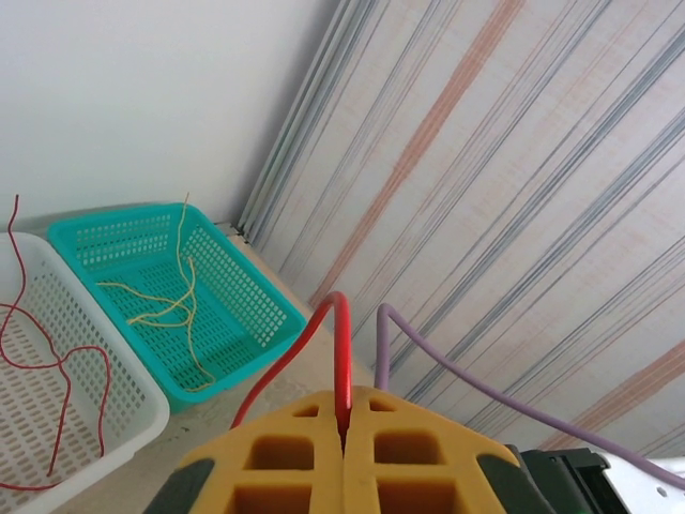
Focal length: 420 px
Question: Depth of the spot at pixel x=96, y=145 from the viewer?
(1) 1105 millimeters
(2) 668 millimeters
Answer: (2) 668 millimeters

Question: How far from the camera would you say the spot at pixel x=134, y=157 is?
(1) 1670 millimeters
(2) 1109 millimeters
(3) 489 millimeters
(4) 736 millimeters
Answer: (4) 736 millimeters

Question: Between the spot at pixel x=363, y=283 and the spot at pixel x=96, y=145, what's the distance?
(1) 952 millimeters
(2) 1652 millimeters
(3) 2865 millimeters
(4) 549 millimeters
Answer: (4) 549 millimeters

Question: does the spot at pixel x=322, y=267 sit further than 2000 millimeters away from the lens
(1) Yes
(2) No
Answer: (2) No

